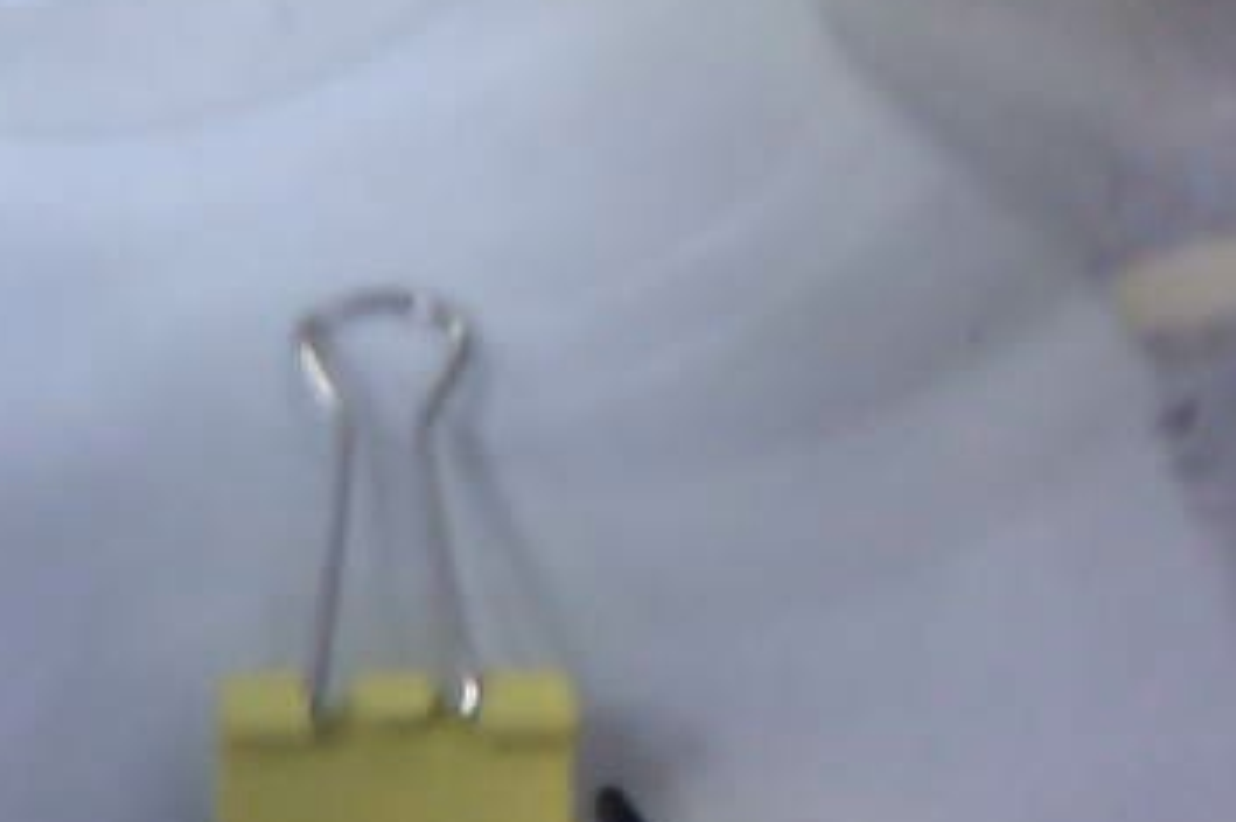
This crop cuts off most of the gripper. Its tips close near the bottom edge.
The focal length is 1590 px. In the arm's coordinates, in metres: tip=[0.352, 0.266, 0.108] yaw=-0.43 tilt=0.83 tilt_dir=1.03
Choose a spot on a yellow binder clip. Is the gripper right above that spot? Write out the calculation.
Yellow binder clip: at (397, 799)
Spot straight below the gripper: (238, 791)
Offset right in the image ≈ 0.011 m
Offset up in the image ≈ 0.000 m
Image right, in the arm's axes = (cos(yaw), sin(yaw)) = (cos(-0.43), sin(-0.43)) = (0.909, -0.417)
Image up, in the arm's axes = (-sin(yaw), cos(yaw)) = (0.417, 0.909)
Move = offset right × image right + offset up × image up = 0.011 × (0.909, -0.417) + 0.000 × (0.417, 0.909) = (0.010, -0.005) m
New position = tip + move = (0.352, 0.266) + (0.010, -0.005) = (0.362, 0.261) m
Length of the move = √(0.010² + (-0.005)²) = 0.011 m
Lined up (within 0.02 m)? 0.011 < 0.02, so yes
